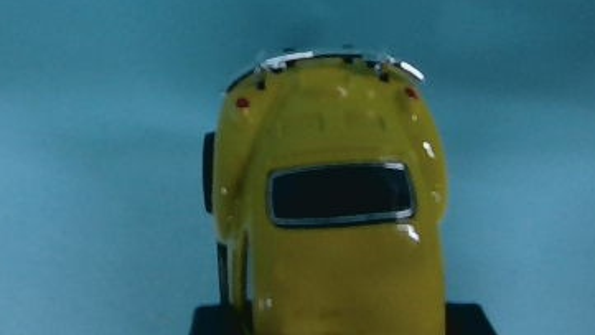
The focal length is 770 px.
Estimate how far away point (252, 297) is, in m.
0.138
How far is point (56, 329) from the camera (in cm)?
19.1
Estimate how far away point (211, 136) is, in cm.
17.0
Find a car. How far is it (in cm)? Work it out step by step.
Pixel: (327, 184)
Opposite edges: (220, 261), (441, 258)
Size in the image = sqrt((441 - 220)^2 + (261 - 258)^2) = 221 px
Actual size ≈ 4.2 cm
Depth = focal length * actual size / size in the image = 770 * 4.2 / 221 = 14.6 cm
